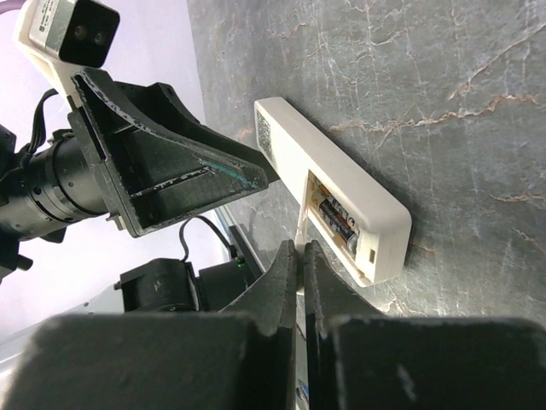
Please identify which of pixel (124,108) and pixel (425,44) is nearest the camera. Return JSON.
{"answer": "pixel (425,44)"}

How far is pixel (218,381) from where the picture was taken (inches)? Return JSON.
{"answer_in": 1.2}

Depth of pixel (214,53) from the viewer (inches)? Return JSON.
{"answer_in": 17.0}

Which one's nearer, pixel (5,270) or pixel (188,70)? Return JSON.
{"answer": "pixel (5,270)"}

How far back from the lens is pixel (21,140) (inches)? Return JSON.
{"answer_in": 24.0}

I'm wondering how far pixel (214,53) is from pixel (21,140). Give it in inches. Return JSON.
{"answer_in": 14.9}

